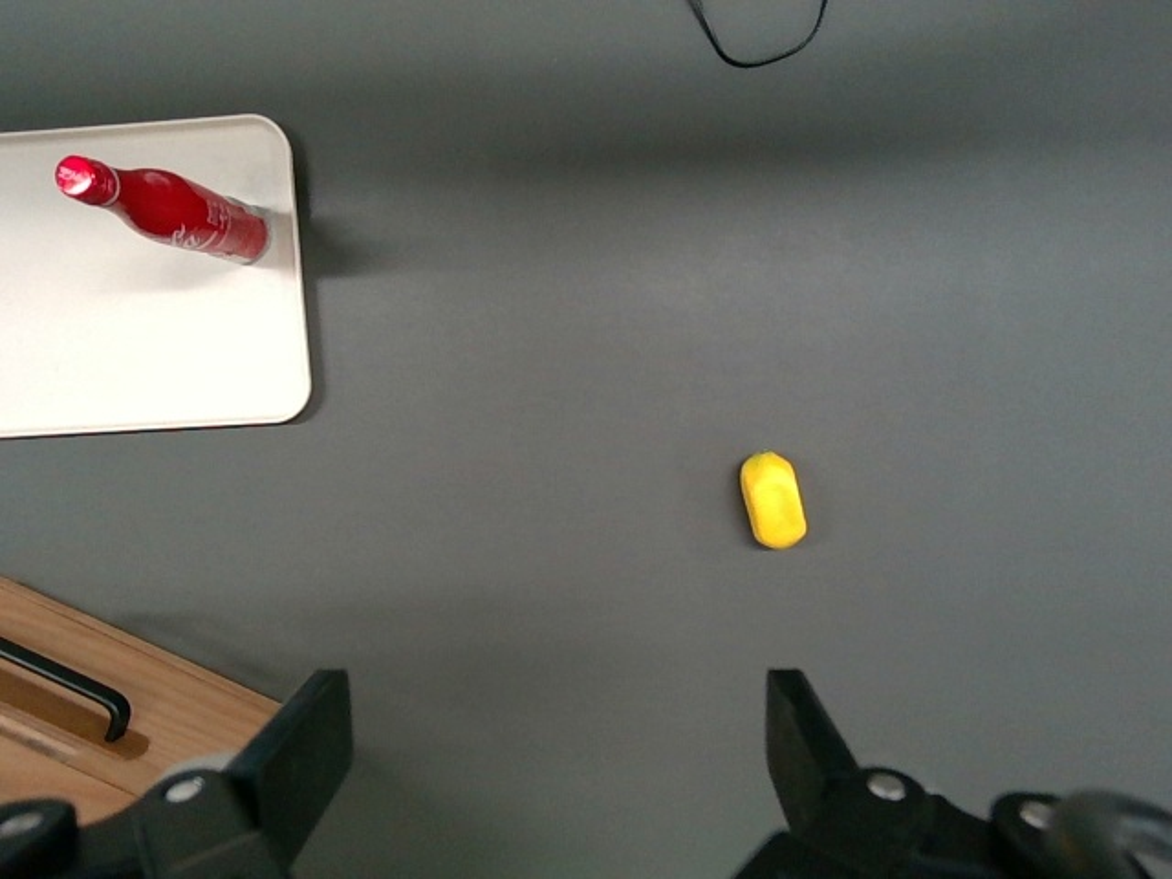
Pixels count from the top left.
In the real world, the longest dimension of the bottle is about 171 mm.
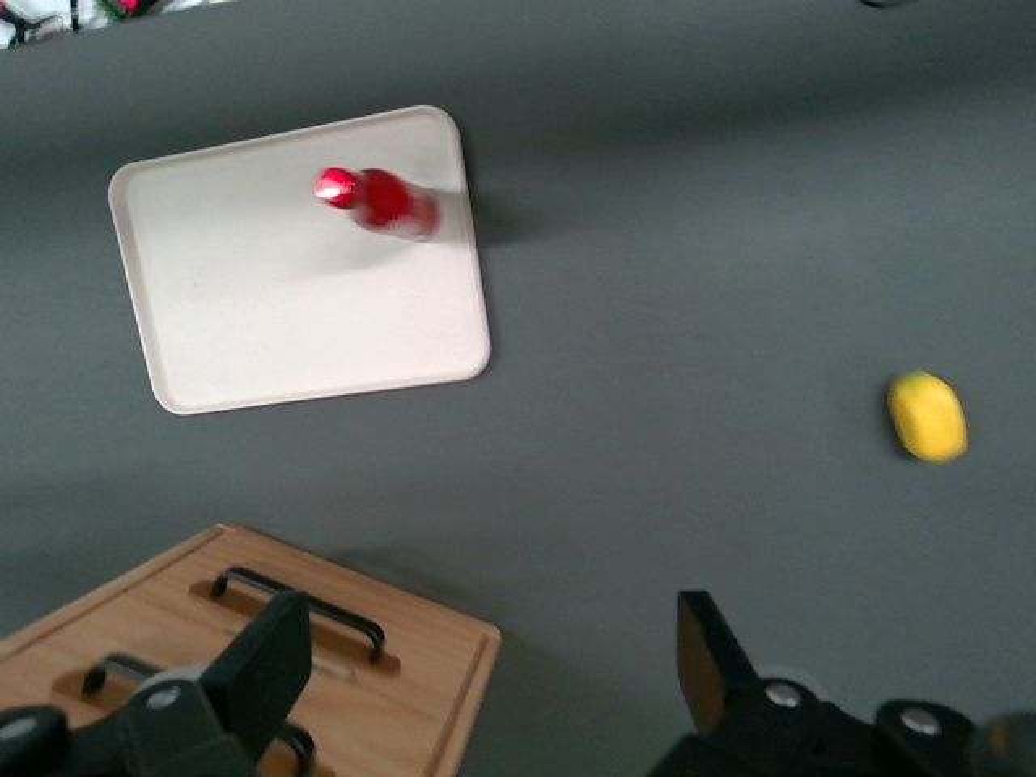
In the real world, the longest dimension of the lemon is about 84 mm.
